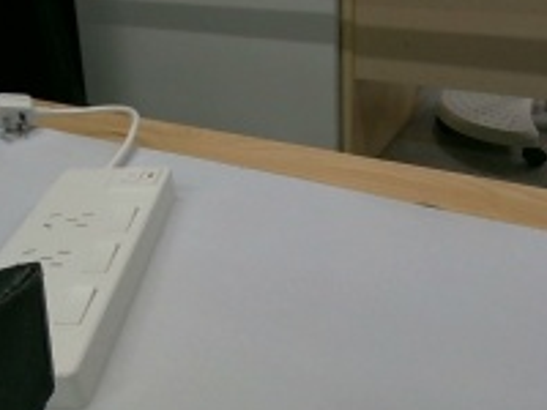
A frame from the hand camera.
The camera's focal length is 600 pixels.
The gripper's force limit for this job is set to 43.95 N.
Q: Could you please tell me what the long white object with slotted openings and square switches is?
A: A power strip
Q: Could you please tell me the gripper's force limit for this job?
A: 43.95 N
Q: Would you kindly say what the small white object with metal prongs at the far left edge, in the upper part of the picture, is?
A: An electrical plug
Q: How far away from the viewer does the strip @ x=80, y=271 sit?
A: It's about 33.7 cm away.
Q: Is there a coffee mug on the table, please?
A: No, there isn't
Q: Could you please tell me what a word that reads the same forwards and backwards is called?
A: A palindrome
